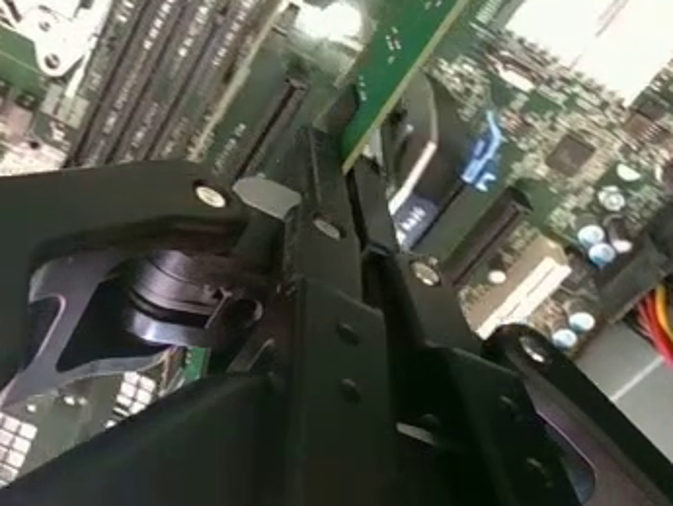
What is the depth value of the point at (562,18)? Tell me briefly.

Depth: 21.0 centimetres.

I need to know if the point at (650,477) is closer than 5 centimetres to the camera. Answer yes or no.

No

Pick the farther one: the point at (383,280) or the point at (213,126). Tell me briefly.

The point at (213,126), it's more distant.

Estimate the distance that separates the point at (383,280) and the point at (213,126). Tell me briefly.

Estimated: 12.5 centimetres.

